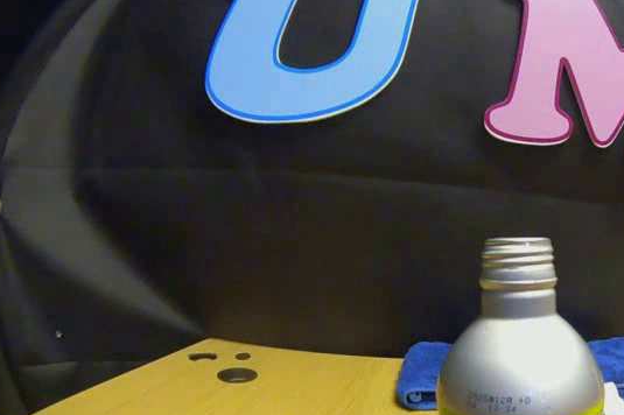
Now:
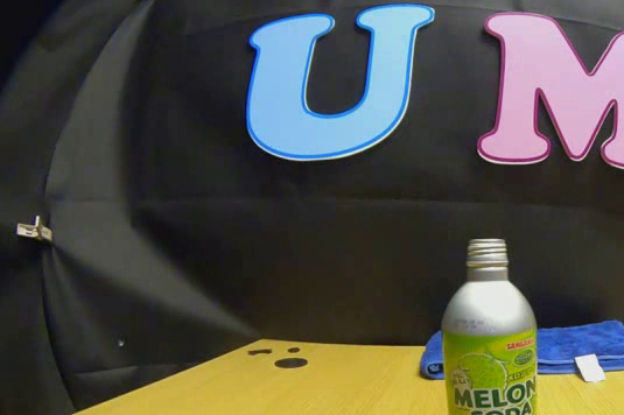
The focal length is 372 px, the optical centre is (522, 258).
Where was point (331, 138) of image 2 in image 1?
[303, 96]
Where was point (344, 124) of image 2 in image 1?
[321, 80]
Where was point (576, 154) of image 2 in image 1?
[601, 139]
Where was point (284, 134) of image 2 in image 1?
[245, 90]
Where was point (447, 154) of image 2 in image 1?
[445, 126]
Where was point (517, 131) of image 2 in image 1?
[534, 104]
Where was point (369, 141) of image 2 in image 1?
[349, 102]
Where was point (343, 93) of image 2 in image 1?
[326, 45]
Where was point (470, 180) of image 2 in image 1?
[470, 159]
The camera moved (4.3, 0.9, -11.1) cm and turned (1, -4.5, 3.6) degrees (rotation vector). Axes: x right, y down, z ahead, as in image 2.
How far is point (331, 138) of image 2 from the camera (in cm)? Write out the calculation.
Match in image 1: (303, 96)
Lens distortion: too large to triangulate
Depth ≈ 49.7 cm
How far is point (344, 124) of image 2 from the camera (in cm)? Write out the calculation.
Match in image 1: (321, 80)
Lens distortion: too large to triangulate
Depth ≈ 49.7 cm
